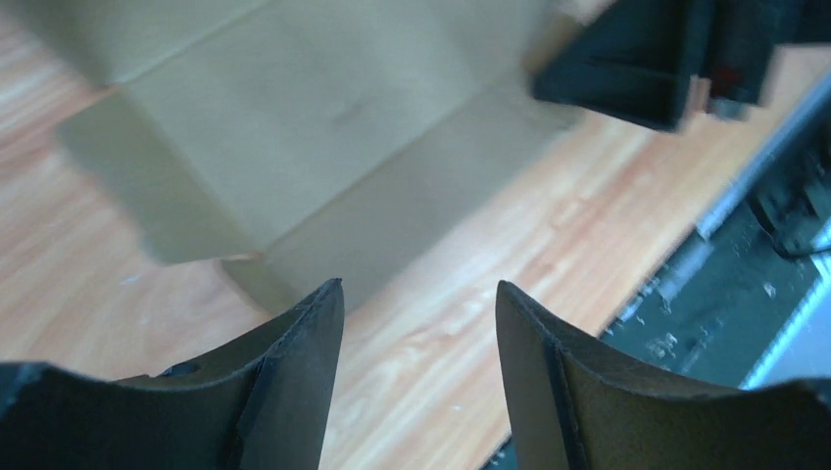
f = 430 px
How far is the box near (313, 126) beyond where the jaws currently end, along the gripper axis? 3.6 inches.
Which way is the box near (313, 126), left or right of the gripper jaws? Left.
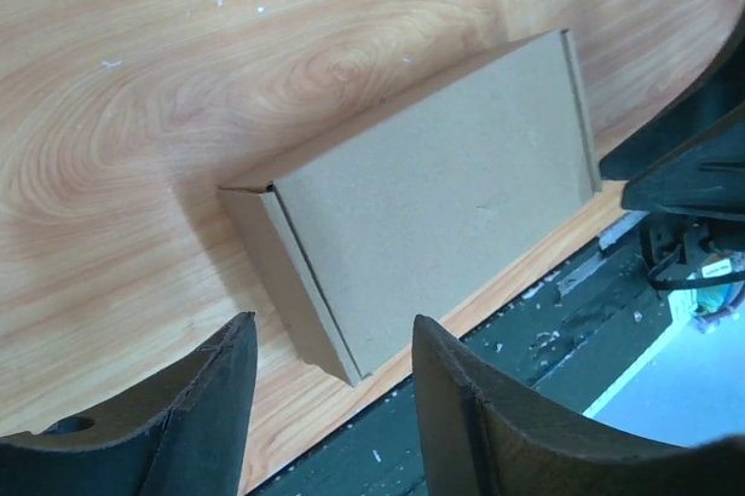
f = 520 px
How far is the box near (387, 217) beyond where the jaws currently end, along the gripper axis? 2.6 inches.
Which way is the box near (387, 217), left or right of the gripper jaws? Right.
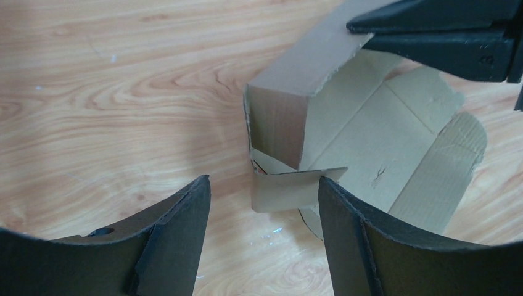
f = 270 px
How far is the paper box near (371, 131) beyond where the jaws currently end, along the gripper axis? 4.5 inches.
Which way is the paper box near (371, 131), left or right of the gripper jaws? Right.
